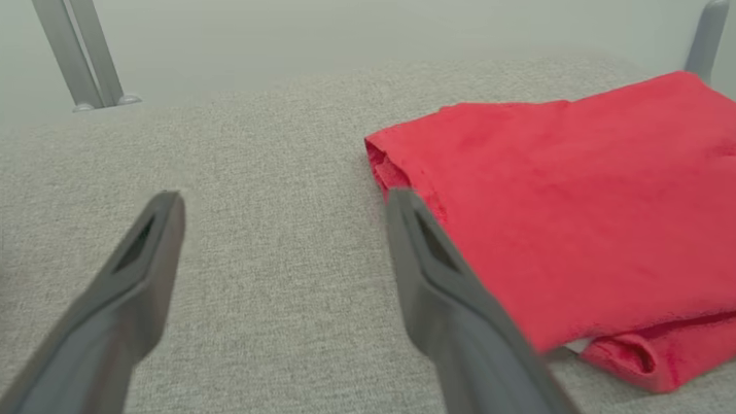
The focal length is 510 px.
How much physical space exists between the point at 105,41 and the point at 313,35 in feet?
0.999

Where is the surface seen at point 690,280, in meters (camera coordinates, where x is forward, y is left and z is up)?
(0.228, -0.125, -0.028)

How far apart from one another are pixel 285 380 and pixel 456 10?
695 mm

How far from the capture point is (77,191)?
29.8 cm

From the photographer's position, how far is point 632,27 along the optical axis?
2.895ft

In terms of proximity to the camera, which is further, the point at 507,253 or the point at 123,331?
the point at 507,253

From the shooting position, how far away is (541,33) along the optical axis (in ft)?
2.752

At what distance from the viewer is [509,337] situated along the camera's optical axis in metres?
0.078

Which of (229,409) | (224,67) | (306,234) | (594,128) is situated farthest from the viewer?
(224,67)

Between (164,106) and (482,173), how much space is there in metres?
0.269

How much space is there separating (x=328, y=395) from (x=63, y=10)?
2.184 ft

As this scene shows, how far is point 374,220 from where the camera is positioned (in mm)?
279

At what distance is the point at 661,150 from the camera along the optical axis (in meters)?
0.287

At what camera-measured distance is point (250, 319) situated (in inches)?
8.97

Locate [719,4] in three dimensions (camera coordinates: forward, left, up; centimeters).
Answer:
(89.0, -55.5, 32.5)

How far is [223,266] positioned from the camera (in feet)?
0.823

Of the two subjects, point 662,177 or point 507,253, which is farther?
point 662,177

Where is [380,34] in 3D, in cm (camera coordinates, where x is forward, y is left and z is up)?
(76.4, -1.9, 26.0)

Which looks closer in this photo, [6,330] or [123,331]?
[123,331]

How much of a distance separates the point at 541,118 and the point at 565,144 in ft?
0.096

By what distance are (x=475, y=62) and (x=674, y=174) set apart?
8.59 inches

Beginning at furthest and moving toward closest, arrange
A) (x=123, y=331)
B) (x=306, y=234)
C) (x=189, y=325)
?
1. (x=306, y=234)
2. (x=189, y=325)
3. (x=123, y=331)

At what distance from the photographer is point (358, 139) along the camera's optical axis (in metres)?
0.344
